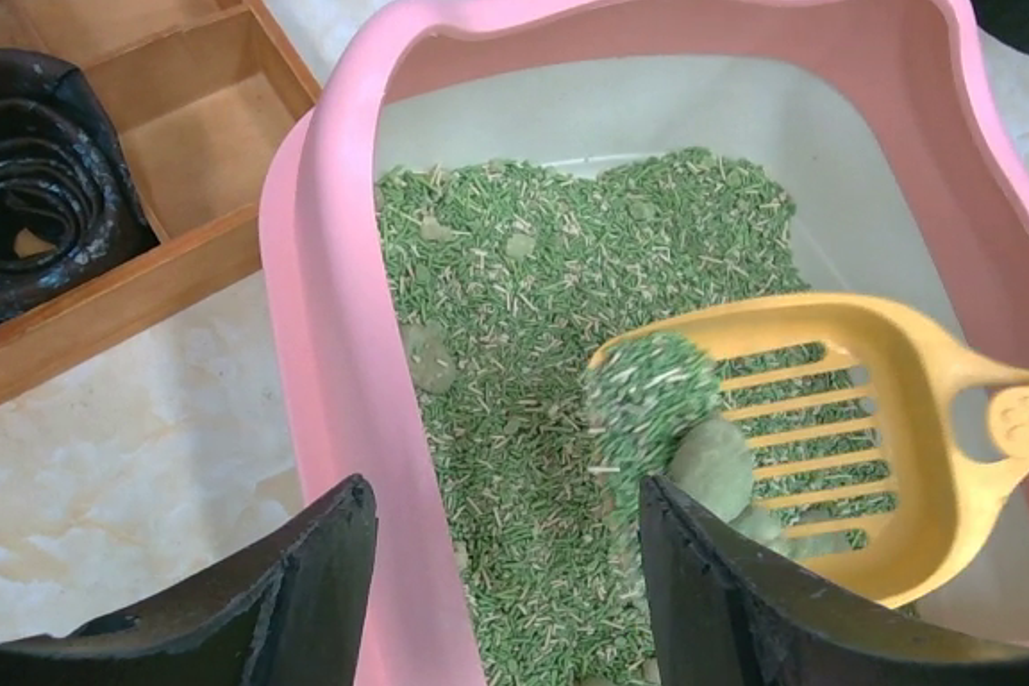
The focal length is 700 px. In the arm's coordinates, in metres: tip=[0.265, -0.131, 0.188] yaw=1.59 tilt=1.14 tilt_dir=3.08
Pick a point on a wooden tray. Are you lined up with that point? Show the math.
Wooden tray: at (202, 86)
Spot straight below the gripper: (448, 541)
Offset right in the picture ≈ -0.121 m
Offset up in the picture ≈ 0.207 m
Picture right, in the arm's axes = (cos(yaw), sin(yaw)) = (cos(1.59), sin(1.59)) = (-0.019, 1.000)
Picture up, in the arm's axes = (-sin(yaw), cos(yaw)) = (-1.000, -0.019)
Move = offset right × picture right + offset up × picture up = -0.121 × (-0.019, 1.000) + 0.207 × (-1.000, -0.019) = (-0.205, -0.125) m
Target = tip + move = (0.265, -0.131) + (-0.205, -0.125) = (0.060, -0.256) m
Distance to move = √((-0.205)² + (-0.125)²) = 0.240 m
Lined up (within 0.02 m)? 0.240 ≥ 0.02, so no
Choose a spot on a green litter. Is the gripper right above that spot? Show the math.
Green litter: at (533, 261)
Spot straight below the gripper: (448, 541)
Offset right in the picture ≈ 0.035 m
Offset up in the picture ≈ 0.129 m
Picture right, in the arm's axes = (cos(yaw), sin(yaw)) = (cos(1.59), sin(1.59)) = (-0.019, 1.000)
Picture up, in the arm's axes = (-sin(yaw), cos(yaw)) = (-1.000, -0.019)
Move = offset right × picture right + offset up × picture up = 0.035 × (-0.019, 1.000) + 0.129 × (-1.000, -0.019) = (-0.130, 0.033) m
Target = tip + move = (0.265, -0.131) + (-0.130, 0.033) = (0.135, -0.098) m
Distance to move = √((-0.130)² + 0.033²) = 0.134 m
Lined up (within 0.02 m)? 0.134 ≥ 0.02, so no
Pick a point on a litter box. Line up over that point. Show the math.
Litter box: at (845, 83)
Spot straight below the gripper: (448, 541)
Offset right in the picture ≈ 0.159 m
Offset up in the picture ≈ 0.189 m
Picture right, in the arm's axes = (cos(yaw), sin(yaw)) = (cos(1.59), sin(1.59)) = (-0.019, 1.000)
Picture up, in the arm's axes = (-sin(yaw), cos(yaw)) = (-1.000, -0.019)
Move = offset right × picture right + offset up × picture up = 0.159 × (-0.019, 1.000) + 0.189 × (-1.000, -0.019) = (-0.192, 0.155) m
Target = tip + move = (0.265, -0.131) + (-0.192, 0.155) = (0.073, 0.024) m
Distance to move = √((-0.192)² + 0.155²) = 0.247 m
Already lined up (within 0.02 m)? 0.247 ≥ 0.02, so no
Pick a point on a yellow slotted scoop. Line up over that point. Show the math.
Yellow slotted scoop: at (953, 493)
Spot straight below the gripper: (448, 541)
Offset right in the picture ≈ 0.139 m
Offset up in the picture ≈ 0.007 m
Picture right, in the arm's axes = (cos(yaw), sin(yaw)) = (cos(1.59), sin(1.59)) = (-0.019, 1.000)
Picture up, in the arm's axes = (-sin(yaw), cos(yaw)) = (-1.000, -0.019)
Move = offset right × picture right + offset up × picture up = 0.139 × (-0.019, 1.000) + 0.007 × (-1.000, -0.019) = (-0.010, 0.139) m
Target = tip + move = (0.265, -0.131) + (-0.010, 0.139) = (0.255, 0.008) m
Distance to move = √((-0.010)² + 0.139²) = 0.139 m
Already lined up (within 0.02 m)? 0.139 ≥ 0.02, so no
